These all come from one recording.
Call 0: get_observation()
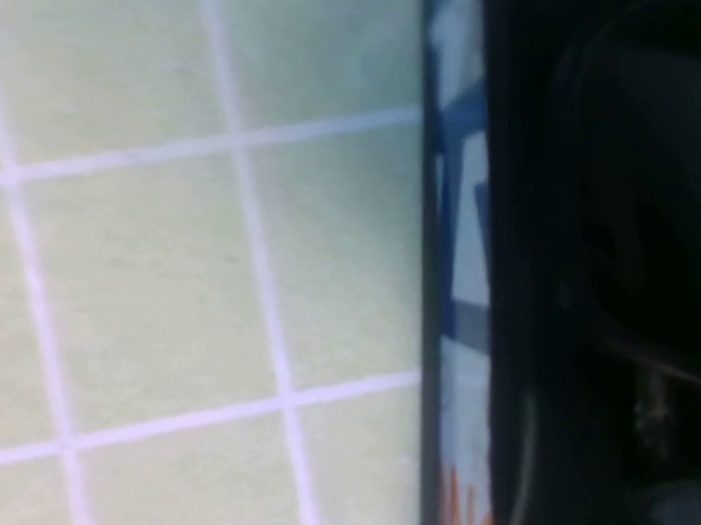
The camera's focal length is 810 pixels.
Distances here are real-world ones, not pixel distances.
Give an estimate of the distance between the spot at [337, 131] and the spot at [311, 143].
0.5 cm
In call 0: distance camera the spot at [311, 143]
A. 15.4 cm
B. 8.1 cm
A
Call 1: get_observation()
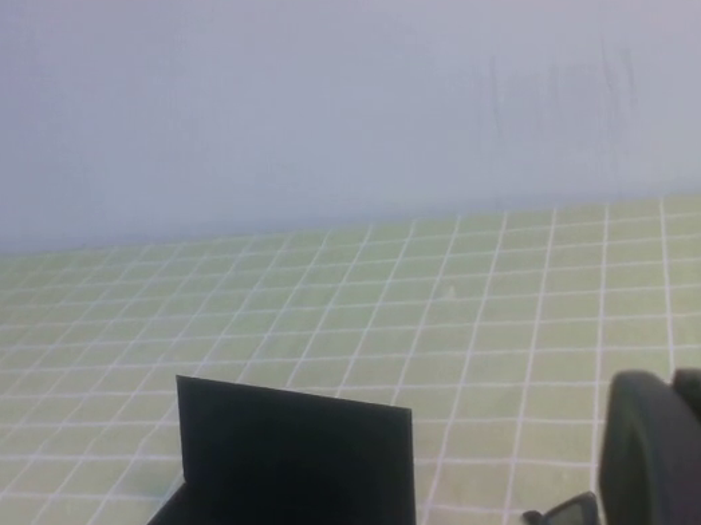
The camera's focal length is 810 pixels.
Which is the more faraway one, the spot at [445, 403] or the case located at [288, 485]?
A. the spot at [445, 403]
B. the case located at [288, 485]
A
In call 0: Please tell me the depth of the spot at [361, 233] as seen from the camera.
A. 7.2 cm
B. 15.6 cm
B
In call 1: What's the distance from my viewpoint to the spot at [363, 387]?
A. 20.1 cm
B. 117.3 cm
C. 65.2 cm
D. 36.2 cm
C
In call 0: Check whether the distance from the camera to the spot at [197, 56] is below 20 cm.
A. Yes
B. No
A
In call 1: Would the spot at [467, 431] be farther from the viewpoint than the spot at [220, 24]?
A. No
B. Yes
A
